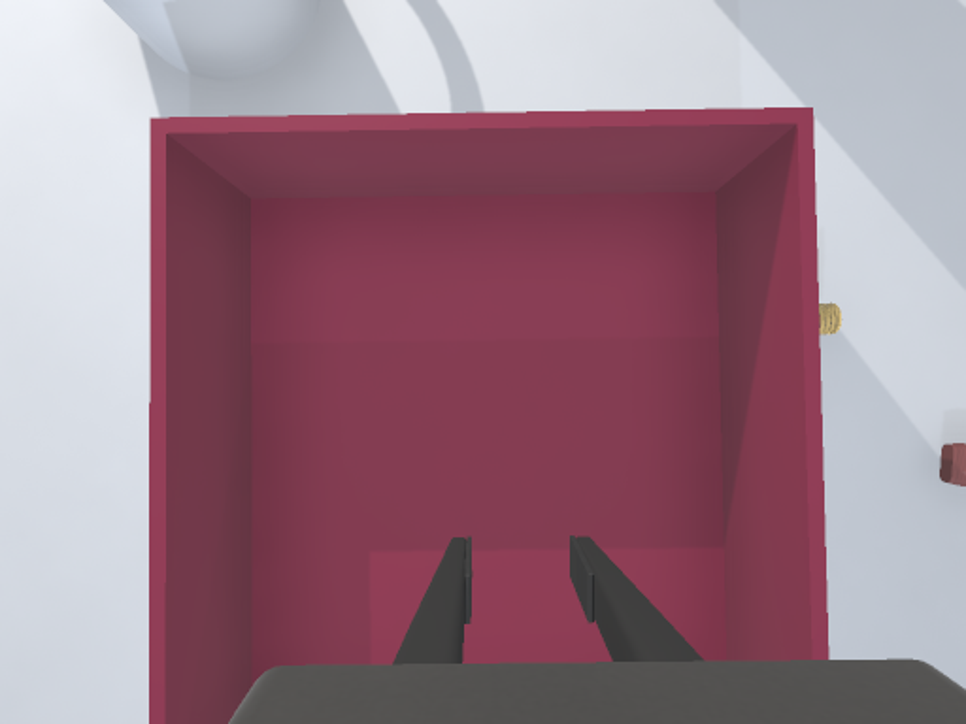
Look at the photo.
What move in the gripper's own frame would carry the fingertips to the bin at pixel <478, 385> in meters? Just the number. Count right and up and forward as positive.

(-0.010, 0.032, 0.136)

how far till the fingertips are even with pixel <889, 327>
In meters, please. Just the number.

0.138

I'm aiming for pixel <280, 155>: left or right from here?

left

the move, not forward, that aims the claw at pixel <889, 327> in meters? Just the number. Use signs: + is right and up.

(0.176, 0.059)

offset fingertips→pixel <621, 21>, gripper frame, all three axes
In meters, please. Just the number. Count right and up and forward as positive.

(0.056, 0.200, 0.147)

Teleop check — nudging the hand 0.22 m forward, would it still be short of pixel <280, 155>?

no

